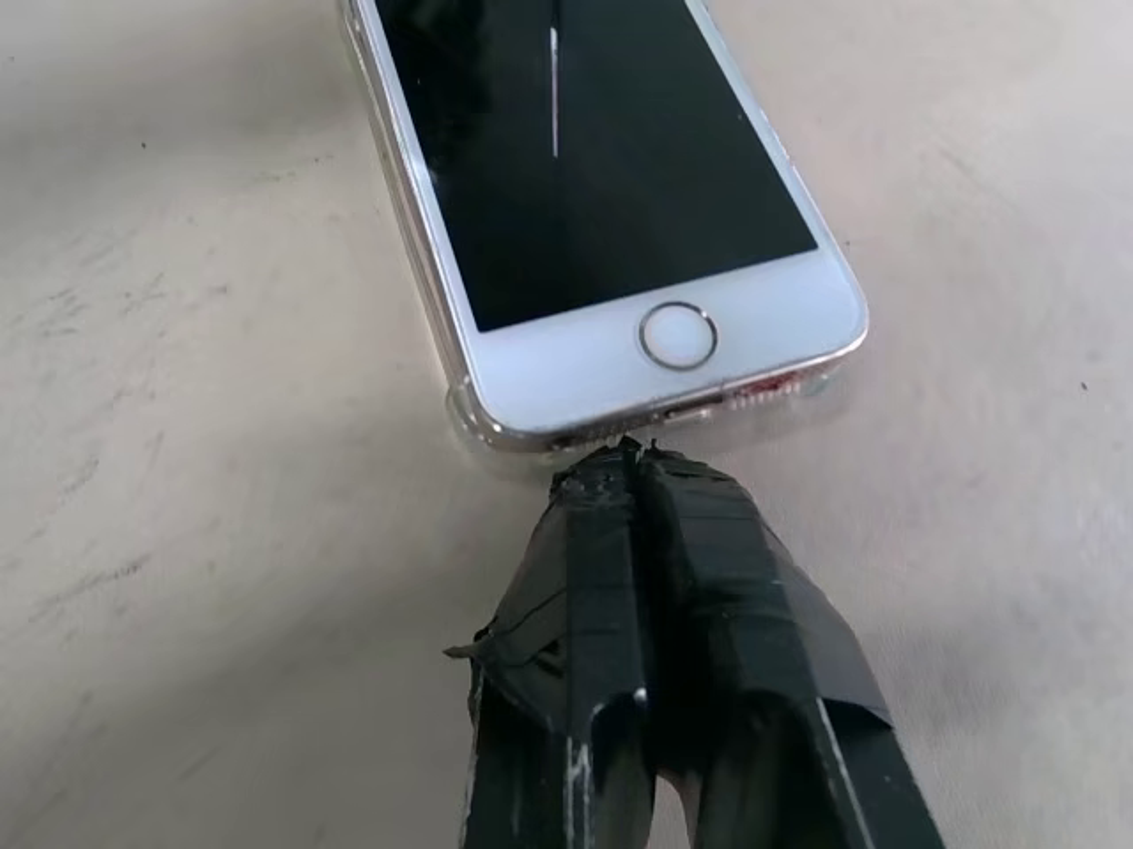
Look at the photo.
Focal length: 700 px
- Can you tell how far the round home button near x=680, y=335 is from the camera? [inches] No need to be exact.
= 4
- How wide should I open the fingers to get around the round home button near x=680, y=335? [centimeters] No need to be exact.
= 1
